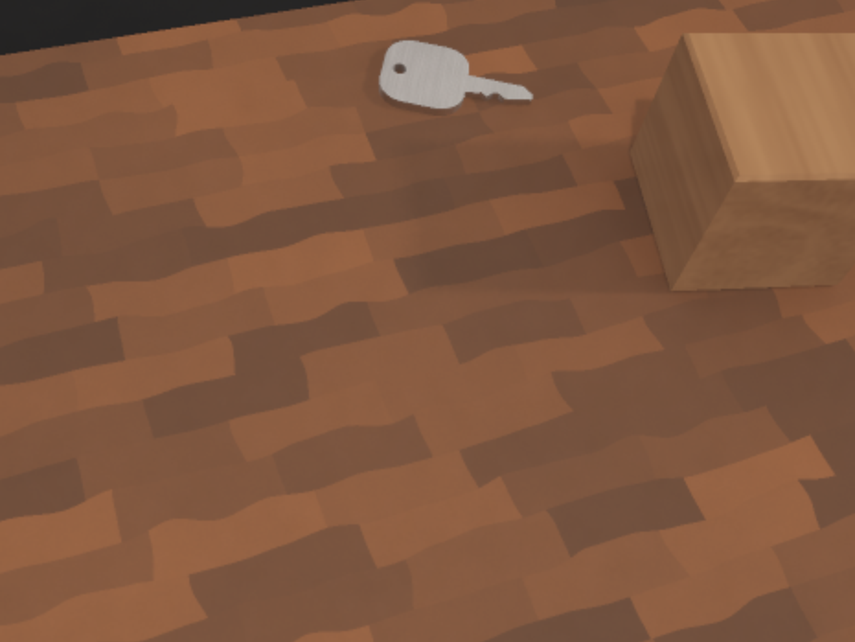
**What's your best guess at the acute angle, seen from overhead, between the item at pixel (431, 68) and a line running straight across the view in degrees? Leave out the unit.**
9

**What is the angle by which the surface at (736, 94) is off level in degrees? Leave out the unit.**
0

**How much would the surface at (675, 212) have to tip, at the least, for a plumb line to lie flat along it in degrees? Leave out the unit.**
0

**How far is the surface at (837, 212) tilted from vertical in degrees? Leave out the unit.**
0

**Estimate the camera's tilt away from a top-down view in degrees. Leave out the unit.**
33

